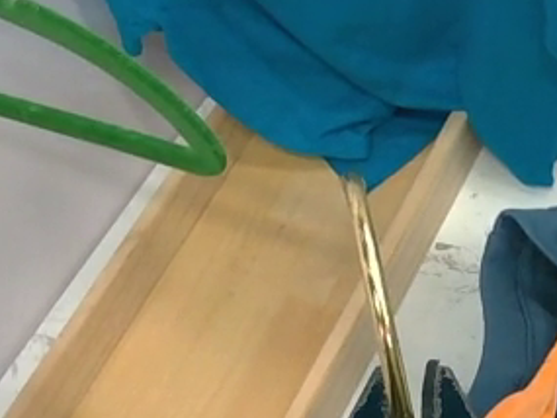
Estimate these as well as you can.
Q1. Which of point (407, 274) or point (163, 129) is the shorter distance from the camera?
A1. Point (407, 274)

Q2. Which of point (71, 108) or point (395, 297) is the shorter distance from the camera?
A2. Point (395, 297)

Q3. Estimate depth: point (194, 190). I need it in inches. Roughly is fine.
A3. 29in

